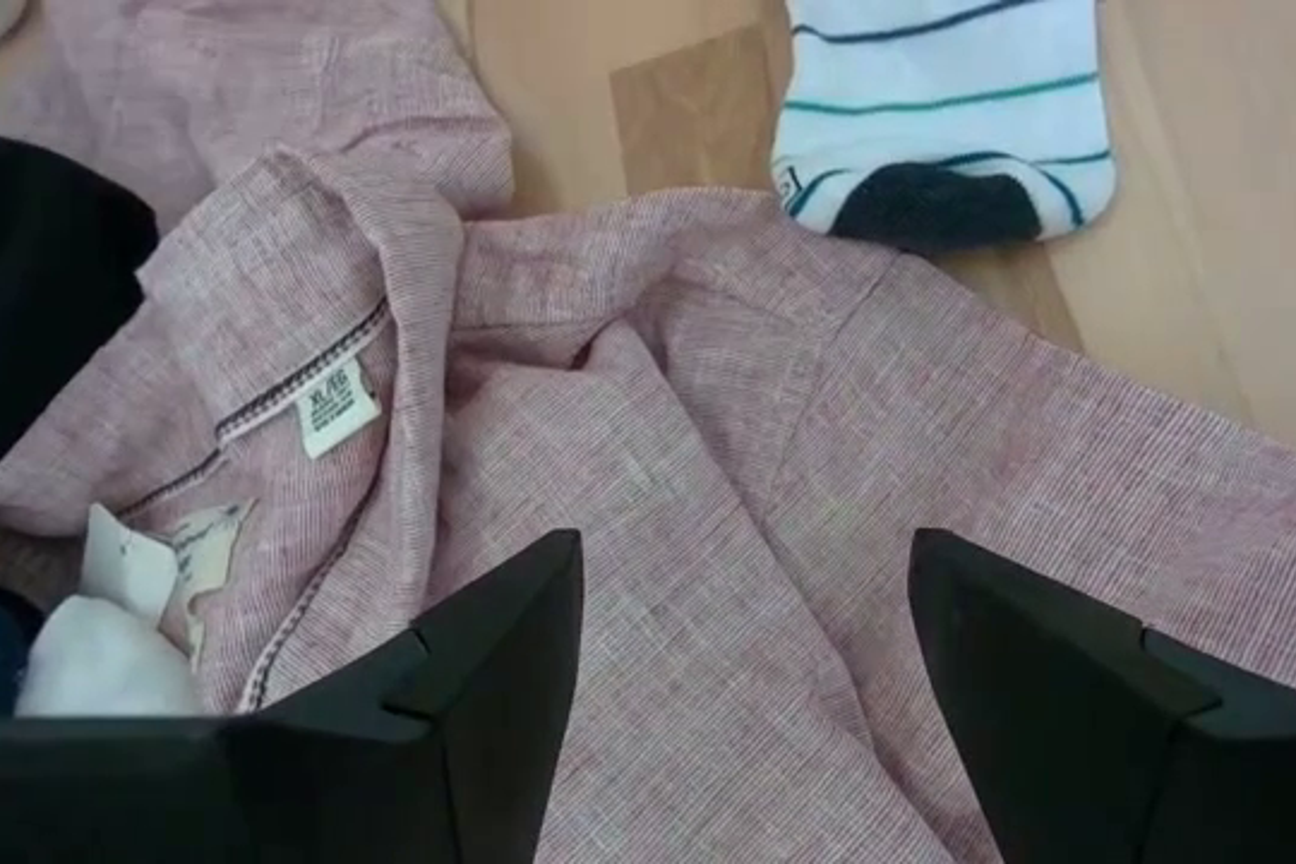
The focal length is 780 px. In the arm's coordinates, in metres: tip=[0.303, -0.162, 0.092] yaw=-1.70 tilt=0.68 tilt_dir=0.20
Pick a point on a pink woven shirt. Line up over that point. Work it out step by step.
Pink woven shirt: pixel (687, 433)
Going straight down, the gripper lands at: (793, 607)
Offset right in the picture: about -0.021 m
Offset up in the picture: about 0.038 m
Picture right, in the arm's axes = (cos(yaw), sin(yaw)) = (cos(-1.70), sin(-1.70)) = (-0.129, -0.992)
Picture up, in the arm's axes = (-sin(yaw), cos(yaw)) = (0.992, -0.129)
Move = offset right * picture right + offset up * picture up = -0.021 * (-0.129, -0.992) + 0.038 * (0.992, -0.129) = (0.040, 0.016) m
Goal = tip + move = (0.303, -0.162) + (0.040, 0.016) = (0.343, -0.146) m
Length of the move = sqrt(0.040^2 + 0.016^2) = 0.043 m
Lined up before the move (within 0.02 m)? 0.043 >= 0.02, so no
